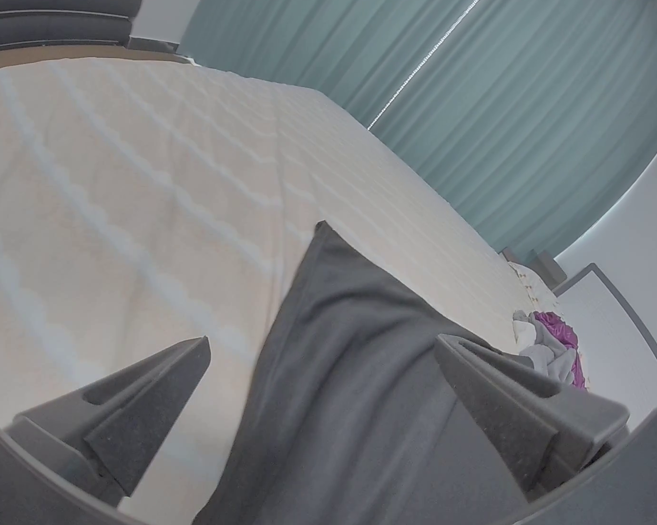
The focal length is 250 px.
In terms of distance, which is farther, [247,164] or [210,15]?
[210,15]

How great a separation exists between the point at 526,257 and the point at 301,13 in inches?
91.57

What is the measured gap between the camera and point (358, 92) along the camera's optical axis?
125.4cm

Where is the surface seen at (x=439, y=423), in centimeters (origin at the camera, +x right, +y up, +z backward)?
(11.6, -17.5, -23.2)

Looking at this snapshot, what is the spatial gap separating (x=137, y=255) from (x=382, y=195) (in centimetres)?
51.1

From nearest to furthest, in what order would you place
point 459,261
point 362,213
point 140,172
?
point 140,172 → point 362,213 → point 459,261

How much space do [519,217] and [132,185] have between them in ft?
6.404

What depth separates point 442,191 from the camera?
1.454 metres

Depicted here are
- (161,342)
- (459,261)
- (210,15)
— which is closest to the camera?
(161,342)

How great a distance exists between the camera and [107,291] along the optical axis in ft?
0.409

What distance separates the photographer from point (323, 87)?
128.2cm

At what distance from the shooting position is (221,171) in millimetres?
261

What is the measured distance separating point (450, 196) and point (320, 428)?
1.610 metres

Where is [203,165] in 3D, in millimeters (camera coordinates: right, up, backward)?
(-143, 107, -246)

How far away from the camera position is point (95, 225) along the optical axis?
0.447ft

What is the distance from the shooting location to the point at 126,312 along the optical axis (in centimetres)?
12.7

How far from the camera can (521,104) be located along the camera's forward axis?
3.351 ft

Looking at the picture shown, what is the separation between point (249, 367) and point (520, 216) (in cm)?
188.7

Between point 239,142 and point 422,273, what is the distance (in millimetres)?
373

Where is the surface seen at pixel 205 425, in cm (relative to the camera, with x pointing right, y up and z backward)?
(-7.1, -9.9, -12.6)

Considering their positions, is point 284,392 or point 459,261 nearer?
point 284,392

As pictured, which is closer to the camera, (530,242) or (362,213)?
(362,213)

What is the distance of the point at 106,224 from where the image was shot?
143 millimetres
